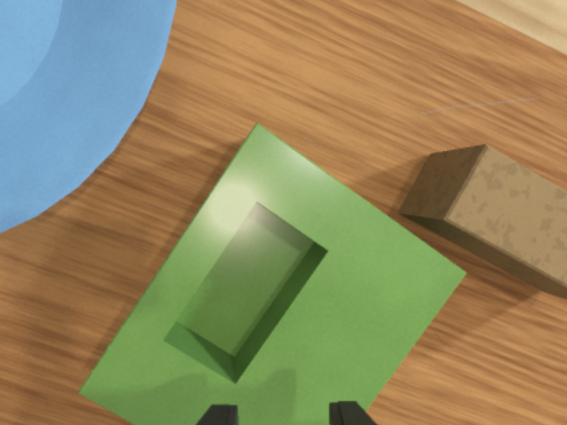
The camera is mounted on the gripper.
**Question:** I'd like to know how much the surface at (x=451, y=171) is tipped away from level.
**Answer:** 90 degrees

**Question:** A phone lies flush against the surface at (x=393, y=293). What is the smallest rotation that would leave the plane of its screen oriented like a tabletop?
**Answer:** 0 degrees

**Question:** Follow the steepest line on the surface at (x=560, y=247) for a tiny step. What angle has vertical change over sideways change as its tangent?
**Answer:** 0 degrees

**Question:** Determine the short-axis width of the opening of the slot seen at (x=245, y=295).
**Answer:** 0.027 m

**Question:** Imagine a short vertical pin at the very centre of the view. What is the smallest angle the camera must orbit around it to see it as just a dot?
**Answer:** 8 degrees

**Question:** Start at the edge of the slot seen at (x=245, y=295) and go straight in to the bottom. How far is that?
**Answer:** 0.023 m

